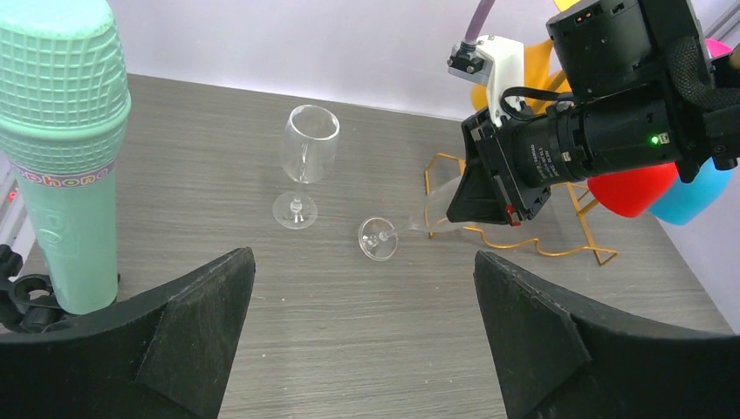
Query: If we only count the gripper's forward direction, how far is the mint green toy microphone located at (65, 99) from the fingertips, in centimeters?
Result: I'd say 2.4 centimeters.
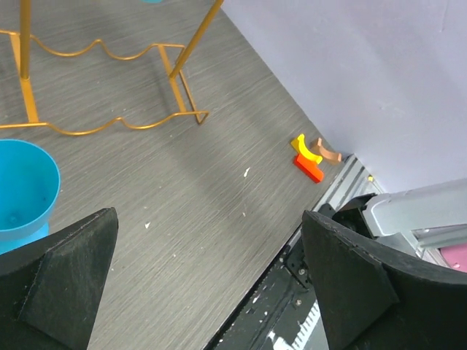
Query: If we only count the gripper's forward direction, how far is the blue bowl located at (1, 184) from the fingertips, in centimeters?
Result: I'd say 12.3 centimeters.
